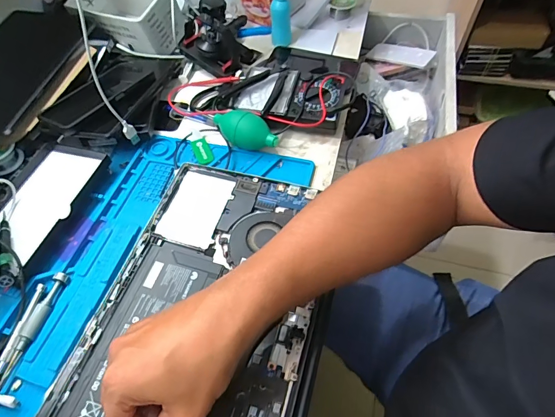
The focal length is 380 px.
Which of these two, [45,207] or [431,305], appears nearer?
[45,207]

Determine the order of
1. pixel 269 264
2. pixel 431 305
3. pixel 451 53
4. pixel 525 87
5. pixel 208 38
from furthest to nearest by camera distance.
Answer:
pixel 525 87, pixel 451 53, pixel 208 38, pixel 431 305, pixel 269 264

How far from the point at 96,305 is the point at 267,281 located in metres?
0.220

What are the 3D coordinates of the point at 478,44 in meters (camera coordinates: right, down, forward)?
(0.565, -0.466, 1.104)

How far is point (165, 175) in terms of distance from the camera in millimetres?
505

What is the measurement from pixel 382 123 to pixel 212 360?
0.497 meters

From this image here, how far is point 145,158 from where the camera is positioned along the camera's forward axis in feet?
1.705

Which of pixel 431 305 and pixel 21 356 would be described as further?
pixel 431 305

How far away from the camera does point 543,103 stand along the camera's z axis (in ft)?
4.079

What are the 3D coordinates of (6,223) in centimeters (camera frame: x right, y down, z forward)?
(-34.1, 1.9, 44.5)

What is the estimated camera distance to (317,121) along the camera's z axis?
508 millimetres

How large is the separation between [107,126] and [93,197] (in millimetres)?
96

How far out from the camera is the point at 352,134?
0.688 meters

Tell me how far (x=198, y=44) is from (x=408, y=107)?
14.46 inches

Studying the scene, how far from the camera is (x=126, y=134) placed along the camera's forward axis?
1.640ft

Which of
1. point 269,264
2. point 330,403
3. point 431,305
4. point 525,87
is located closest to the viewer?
point 269,264

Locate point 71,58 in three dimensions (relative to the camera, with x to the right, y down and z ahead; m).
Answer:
(-0.318, -0.230, 0.544)

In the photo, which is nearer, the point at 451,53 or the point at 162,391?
the point at 162,391

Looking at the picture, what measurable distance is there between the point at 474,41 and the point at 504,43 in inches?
3.29

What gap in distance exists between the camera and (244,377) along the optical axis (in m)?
0.343

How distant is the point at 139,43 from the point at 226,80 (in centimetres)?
17.5

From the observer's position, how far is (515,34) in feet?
3.635

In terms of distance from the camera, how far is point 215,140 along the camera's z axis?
1.808 ft
